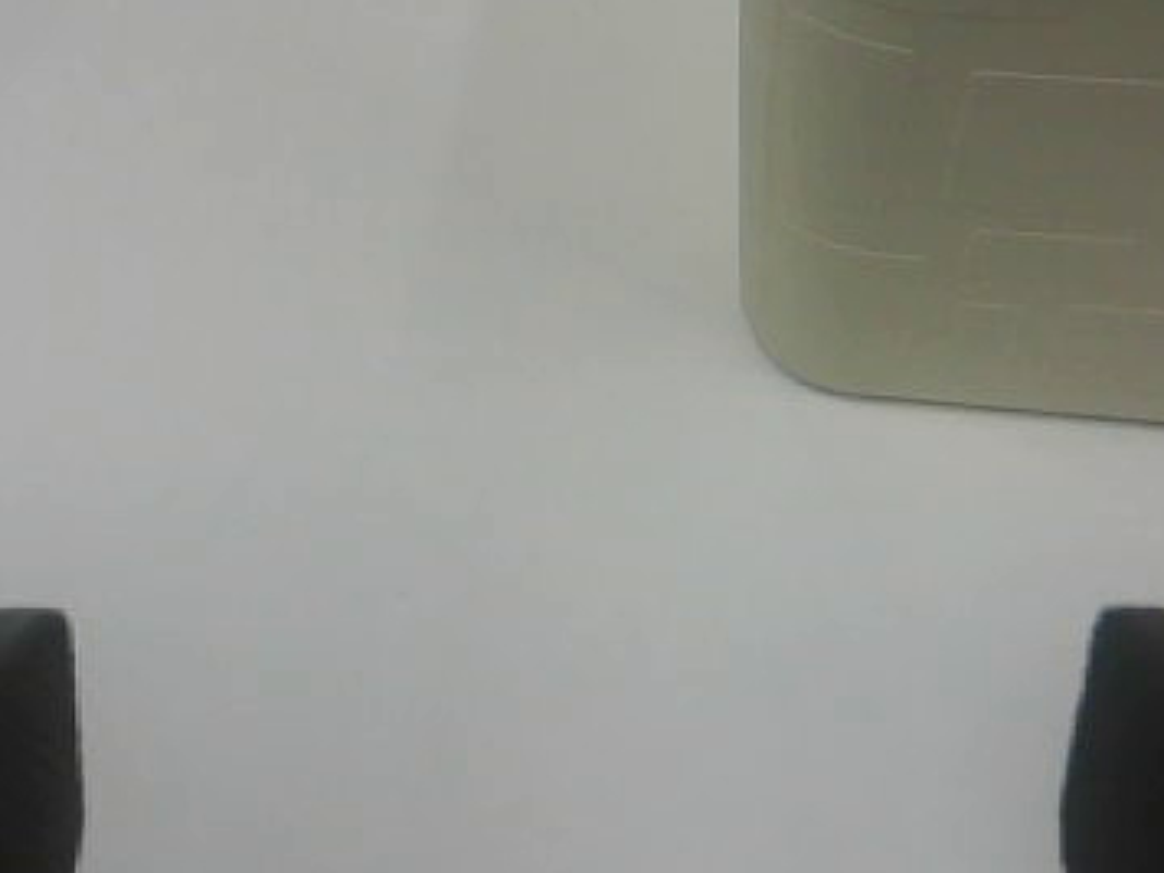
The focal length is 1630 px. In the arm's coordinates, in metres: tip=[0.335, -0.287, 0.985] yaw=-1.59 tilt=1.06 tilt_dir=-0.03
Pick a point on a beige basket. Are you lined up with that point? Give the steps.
Beige basket: pixel (1132, 132)
Spot straight below the gripper: below the image
Error right in the image ~ 0.122 m
Error up in the image ~ 0.188 m
Image right, in the arm's axes = (cos(yaw), sin(yaw)) = (cos(-1.59), sin(-1.59)) = (-0.019, -1.000)
Image up, in the arm's axes = (-sin(yaw), cos(yaw)) = (1.000, -0.019)
Move = error right * image right + error up * image up = 0.122 * (-0.019, -1.000) + 0.188 * (1.000, -0.019) = (0.186, -0.126) m
Target = tip + move = (0.335, -0.287) + (0.186, -0.126) = (0.521, -0.413) m
Distance to move = sqrt(0.186**2 + (-0.126)**2) = 0.225 m
Lined up (within 0.02 m)? 0.225 >= 0.02, so no
